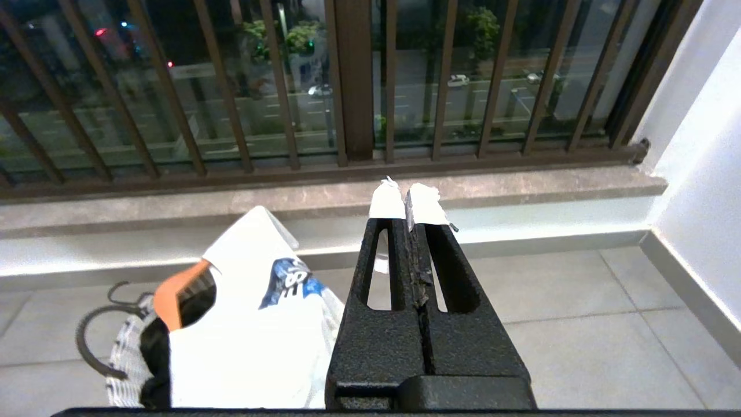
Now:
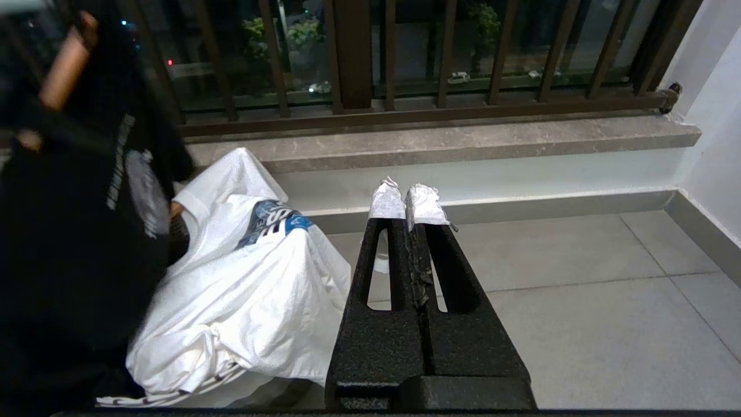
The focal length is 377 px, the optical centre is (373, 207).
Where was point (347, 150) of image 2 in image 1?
[351, 199]
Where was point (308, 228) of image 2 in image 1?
[321, 292]
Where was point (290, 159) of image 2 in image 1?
[300, 209]
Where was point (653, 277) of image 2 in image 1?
[626, 312]
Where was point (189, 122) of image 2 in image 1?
[209, 174]
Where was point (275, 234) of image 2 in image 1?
[294, 297]
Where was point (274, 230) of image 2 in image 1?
[293, 293]
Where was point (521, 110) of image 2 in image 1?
[508, 162]
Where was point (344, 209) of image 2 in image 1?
[348, 248]
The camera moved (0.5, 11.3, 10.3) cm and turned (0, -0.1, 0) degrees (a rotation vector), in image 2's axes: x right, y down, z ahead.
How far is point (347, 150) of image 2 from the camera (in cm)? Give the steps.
In image 1: (351, 199)
Lens distortion: small
With the camera's turn undone = (351, 199) rotated by (0, 0.1, 0) degrees = (352, 199)
Shift in y = 199 - 150 = 49 px
Pixels from centre = 199 - 207 = -8 px
Depth = (focal length · move down - pixels from centre · move ahead) / shift = (377 · 11.3 - (-8) · 10.3) / 49 = (4260.1 - (-82.4)) / 49 = 4342.5 / 49 = 88.6 cm
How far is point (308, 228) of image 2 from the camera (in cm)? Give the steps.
In image 1: (321, 292)
Lens distortion: small
With the camera's turn undone = (321, 292) rotated by (0, 0.1, 0) degrees = (322, 292)
Shift in y = 292 - 228 = 64 px
Pixels from centre = 292 - 207 = 85 px
Depth = (focal length · move down - pixels from centre · move ahead) / shift = (377 · 11.3 - 85 · 10.3) / 64 = (4260.1 - 875.5) / 64 = 3384.6 / 64 = 52.9 cm
